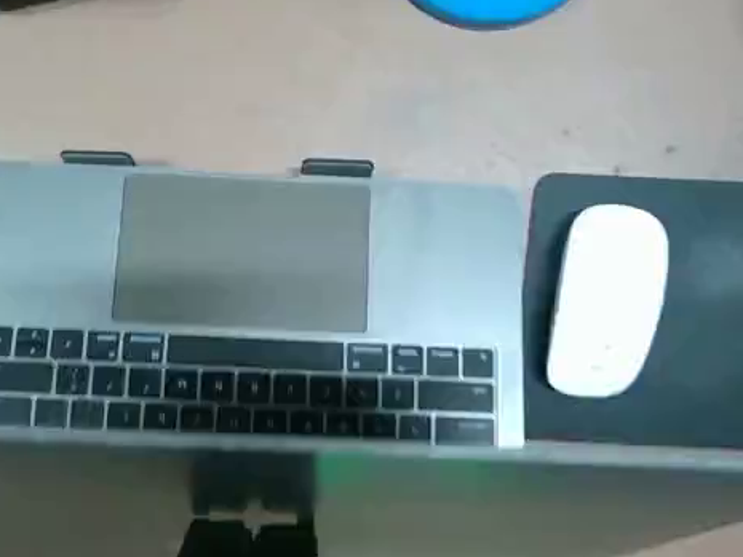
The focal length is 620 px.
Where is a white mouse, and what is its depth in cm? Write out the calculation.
Pixel: (611, 292)
Edge pixels: (593, 396), (626, 206)
Span in pixels = √((626 − 593)² + (396 − 206)²) = 193 px
True span ≈ 11.1 cm
Depth = focal length × true span ÷ span in pixels = 620 × 11.1 ÷ 193 = 35.7 cm
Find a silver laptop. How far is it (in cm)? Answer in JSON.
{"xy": [149, 307], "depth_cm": 32.5}
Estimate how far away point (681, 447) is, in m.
0.391
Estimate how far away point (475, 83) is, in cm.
35.3
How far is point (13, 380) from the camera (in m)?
0.319
